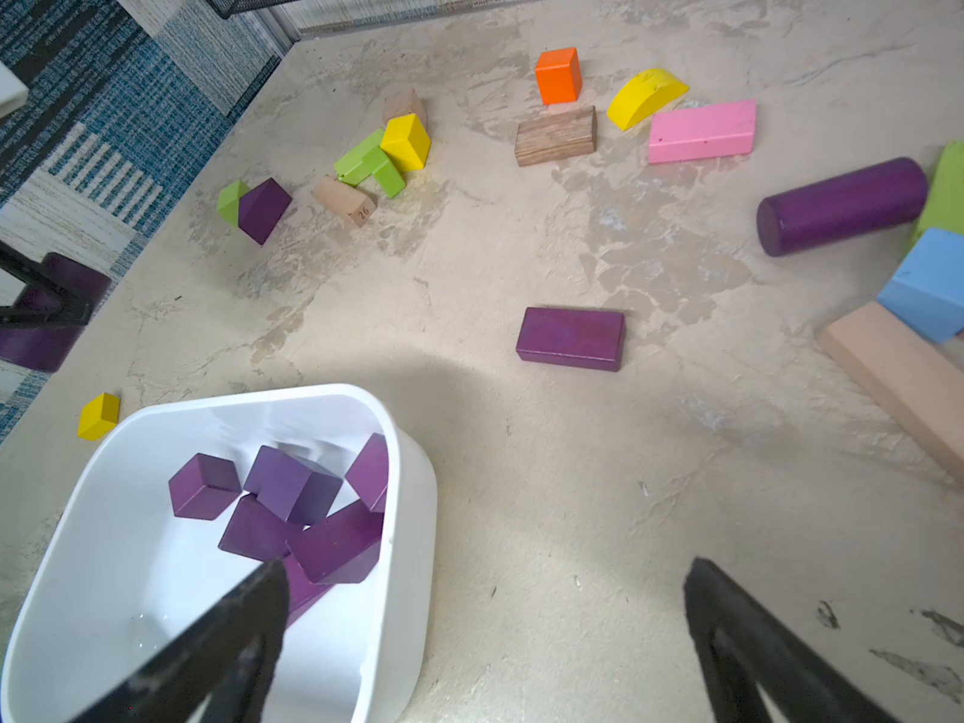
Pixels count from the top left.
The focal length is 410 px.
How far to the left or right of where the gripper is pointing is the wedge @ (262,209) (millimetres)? Around 229 millimetres left.
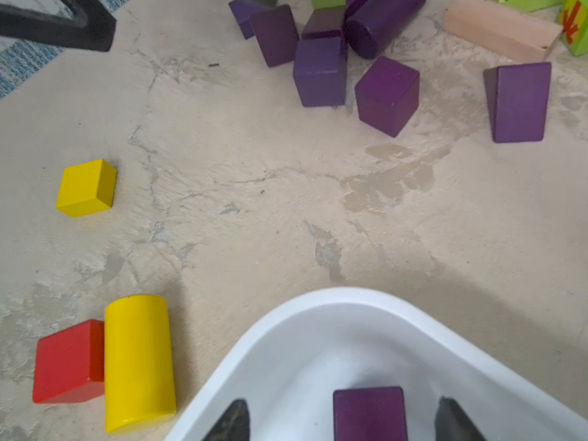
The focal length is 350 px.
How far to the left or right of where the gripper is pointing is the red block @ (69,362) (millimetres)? Around 136 millimetres left.
